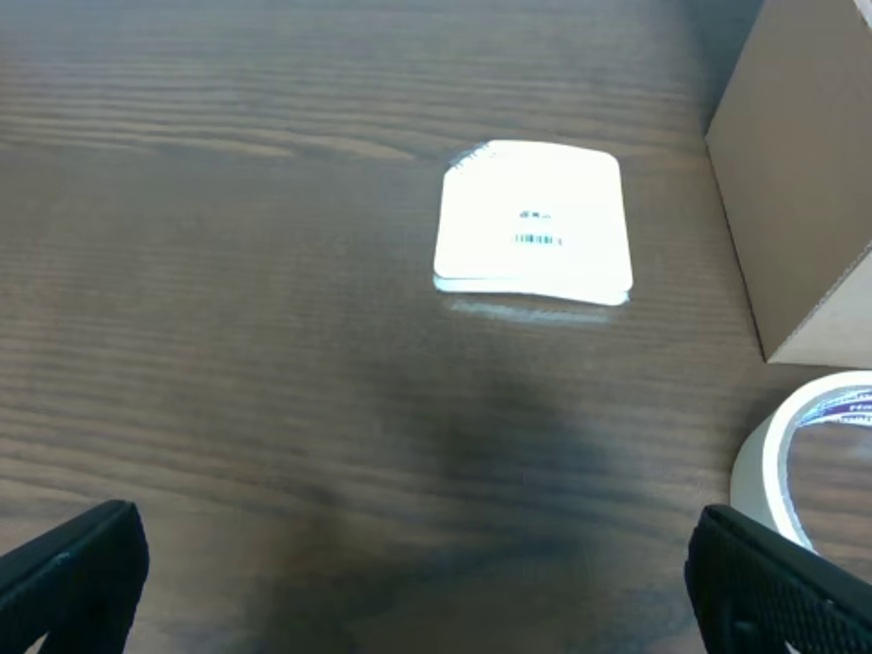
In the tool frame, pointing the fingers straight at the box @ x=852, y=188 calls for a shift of 5.3 inches to the right and 1.3 inches up.
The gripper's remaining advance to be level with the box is 4.2 inches.
